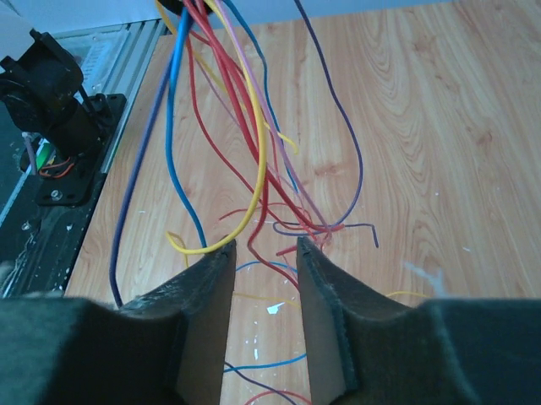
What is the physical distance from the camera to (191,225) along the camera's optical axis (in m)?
0.370

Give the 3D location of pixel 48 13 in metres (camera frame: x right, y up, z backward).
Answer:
(-0.427, 0.363, -0.633)

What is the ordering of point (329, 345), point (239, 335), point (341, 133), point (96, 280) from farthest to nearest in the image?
point (341, 133)
point (96, 280)
point (239, 335)
point (329, 345)

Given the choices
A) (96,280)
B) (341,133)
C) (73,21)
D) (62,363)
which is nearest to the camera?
(62,363)

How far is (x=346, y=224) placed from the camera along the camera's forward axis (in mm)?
343

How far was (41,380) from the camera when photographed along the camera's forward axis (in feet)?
0.094

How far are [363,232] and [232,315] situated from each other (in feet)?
0.508

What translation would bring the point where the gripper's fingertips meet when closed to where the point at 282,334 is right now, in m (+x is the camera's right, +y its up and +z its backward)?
(0.020, -0.102, -0.147)

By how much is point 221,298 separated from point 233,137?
1.170 ft

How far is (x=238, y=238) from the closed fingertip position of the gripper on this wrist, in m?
0.207

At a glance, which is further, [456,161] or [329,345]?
[456,161]

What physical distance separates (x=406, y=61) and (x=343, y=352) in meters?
0.489

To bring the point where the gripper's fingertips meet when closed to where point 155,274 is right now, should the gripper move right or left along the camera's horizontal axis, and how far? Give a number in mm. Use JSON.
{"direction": "left", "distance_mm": 112}

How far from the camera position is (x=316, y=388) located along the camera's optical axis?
0.319 ft

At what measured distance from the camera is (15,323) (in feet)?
0.104

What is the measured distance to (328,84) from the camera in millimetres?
458

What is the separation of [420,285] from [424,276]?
0.010 meters

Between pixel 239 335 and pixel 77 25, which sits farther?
pixel 77 25

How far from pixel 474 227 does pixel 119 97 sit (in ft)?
1.654

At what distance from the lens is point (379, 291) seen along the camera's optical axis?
0.303 m

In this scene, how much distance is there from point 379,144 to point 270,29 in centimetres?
30.5

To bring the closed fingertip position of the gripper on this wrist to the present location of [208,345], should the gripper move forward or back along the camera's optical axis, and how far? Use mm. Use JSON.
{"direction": "back", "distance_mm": 76}

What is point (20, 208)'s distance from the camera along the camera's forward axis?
42.1cm

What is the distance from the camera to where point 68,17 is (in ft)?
2.083

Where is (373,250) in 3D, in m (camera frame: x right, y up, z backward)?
(0.104, -0.049, -0.325)

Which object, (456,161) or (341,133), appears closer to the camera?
(456,161)

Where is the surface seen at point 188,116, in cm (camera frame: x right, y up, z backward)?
(-11.2, 11.9, -46.6)
